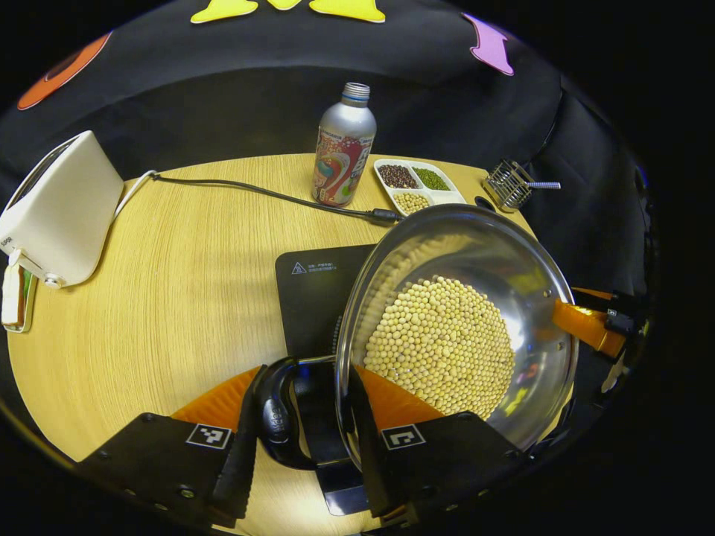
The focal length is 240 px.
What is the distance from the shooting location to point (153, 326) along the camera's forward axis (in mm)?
178

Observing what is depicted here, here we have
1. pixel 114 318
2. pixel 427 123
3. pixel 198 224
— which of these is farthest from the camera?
pixel 427 123

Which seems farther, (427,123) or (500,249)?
(427,123)

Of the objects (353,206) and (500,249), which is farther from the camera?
(353,206)

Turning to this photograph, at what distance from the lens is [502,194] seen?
15.44 inches

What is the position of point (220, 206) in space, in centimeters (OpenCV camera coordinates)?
(-18.1, -9.7, 27.4)

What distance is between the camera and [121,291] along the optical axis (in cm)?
18.0

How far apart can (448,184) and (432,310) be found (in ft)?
0.967

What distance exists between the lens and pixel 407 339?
0.186 meters

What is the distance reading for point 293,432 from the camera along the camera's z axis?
0.290ft

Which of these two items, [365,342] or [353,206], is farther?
[353,206]

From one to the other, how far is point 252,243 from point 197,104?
284 mm

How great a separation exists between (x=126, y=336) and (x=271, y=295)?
18.6cm

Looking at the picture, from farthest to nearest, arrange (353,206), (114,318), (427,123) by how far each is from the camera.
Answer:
(427,123) > (353,206) > (114,318)

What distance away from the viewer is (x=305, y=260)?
0.675ft

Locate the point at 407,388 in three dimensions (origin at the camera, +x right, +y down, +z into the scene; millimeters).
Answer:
(44, 108, 167)

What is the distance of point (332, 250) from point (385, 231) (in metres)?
0.122

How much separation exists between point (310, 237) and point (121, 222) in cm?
30.3

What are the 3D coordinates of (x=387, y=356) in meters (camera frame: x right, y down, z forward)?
(0.026, 0.078, 0.176)

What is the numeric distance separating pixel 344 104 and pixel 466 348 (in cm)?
30.0

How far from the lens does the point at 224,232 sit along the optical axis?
25.6 cm

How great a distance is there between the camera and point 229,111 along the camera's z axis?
10.18 inches

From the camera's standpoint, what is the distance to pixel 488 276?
0.231m
